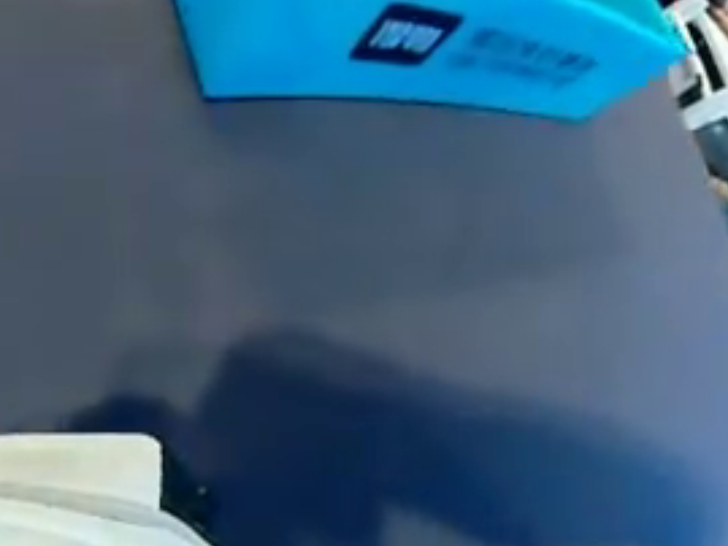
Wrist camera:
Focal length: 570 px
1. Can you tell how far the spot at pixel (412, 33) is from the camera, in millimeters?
323 mm
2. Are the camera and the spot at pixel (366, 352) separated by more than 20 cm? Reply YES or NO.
YES
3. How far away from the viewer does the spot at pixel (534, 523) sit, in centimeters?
34.2 cm
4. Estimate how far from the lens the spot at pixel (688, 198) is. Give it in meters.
0.611 m
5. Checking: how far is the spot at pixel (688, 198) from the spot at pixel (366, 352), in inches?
20.1 in
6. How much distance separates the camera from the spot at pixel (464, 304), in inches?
14.5 in
